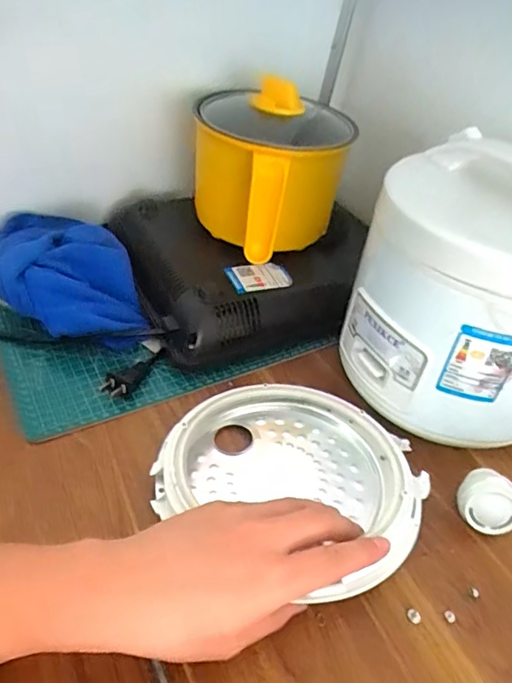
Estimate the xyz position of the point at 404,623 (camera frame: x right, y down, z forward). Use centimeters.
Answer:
(10.0, 19.0, 34.8)

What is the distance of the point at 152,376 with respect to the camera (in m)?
0.480

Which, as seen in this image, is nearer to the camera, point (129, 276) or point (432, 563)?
point (432, 563)

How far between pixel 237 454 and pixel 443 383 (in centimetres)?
17.5

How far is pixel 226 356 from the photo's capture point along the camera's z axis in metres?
0.515

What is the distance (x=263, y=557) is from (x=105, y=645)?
9.2 cm

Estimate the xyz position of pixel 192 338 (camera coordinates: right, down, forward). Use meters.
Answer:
(-0.060, -0.002, 0.483)

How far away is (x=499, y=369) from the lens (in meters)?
0.380

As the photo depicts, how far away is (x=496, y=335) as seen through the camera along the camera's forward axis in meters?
0.363

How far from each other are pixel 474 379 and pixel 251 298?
0.222 m

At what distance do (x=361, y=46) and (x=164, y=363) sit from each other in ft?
1.613

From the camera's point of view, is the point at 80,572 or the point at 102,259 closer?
the point at 80,572

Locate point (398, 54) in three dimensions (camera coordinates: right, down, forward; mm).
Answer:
(199, -402, 724)

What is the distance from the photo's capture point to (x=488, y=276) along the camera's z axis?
347 millimetres

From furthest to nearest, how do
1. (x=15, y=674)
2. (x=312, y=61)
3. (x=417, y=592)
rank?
(x=312, y=61) → (x=417, y=592) → (x=15, y=674)

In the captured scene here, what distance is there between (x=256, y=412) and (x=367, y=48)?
1.673 feet

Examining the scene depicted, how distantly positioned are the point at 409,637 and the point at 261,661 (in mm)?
102

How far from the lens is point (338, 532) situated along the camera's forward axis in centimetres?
32.6

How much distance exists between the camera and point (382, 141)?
82.0cm

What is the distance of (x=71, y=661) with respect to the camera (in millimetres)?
303

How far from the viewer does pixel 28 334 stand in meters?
0.514

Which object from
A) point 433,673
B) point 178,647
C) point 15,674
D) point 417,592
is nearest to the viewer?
point 178,647

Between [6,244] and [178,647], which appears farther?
[6,244]
